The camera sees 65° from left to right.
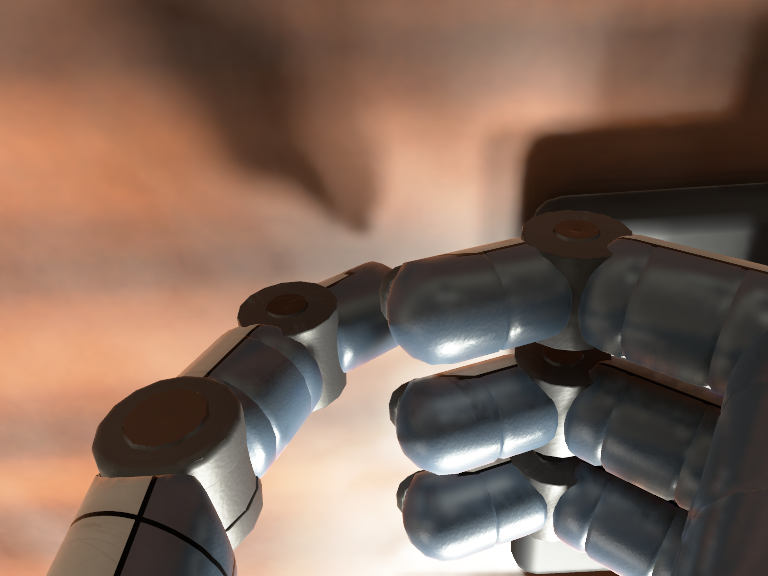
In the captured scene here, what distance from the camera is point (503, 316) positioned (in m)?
0.083

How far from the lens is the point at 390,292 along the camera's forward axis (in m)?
0.088

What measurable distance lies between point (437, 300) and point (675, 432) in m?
0.040

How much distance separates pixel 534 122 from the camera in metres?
0.133

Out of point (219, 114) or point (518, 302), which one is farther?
point (219, 114)

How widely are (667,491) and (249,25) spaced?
11.3 cm

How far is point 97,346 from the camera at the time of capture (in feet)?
0.534

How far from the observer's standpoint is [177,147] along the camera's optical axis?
0.135m

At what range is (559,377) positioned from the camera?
0.318 feet

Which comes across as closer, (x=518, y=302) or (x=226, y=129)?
(x=518, y=302)

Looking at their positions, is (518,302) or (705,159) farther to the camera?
(705,159)

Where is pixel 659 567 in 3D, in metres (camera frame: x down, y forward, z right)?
(0.045, 0.098, 0.045)

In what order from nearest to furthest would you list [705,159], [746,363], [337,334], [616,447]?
[746,363], [616,447], [337,334], [705,159]

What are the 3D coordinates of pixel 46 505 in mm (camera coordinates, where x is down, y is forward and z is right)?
(70, 195, -109)

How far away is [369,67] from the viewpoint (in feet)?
0.415

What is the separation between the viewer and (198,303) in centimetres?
15.6

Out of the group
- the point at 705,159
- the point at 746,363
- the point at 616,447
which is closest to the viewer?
the point at 746,363

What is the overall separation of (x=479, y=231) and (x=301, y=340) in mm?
57

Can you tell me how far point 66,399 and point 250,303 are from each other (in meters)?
0.088

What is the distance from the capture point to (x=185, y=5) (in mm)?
120

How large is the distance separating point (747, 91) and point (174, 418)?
5.19 inches

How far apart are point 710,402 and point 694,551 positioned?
0.046 m

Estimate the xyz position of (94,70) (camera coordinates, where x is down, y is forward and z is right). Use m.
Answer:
(-0.046, 0.126, -0.061)
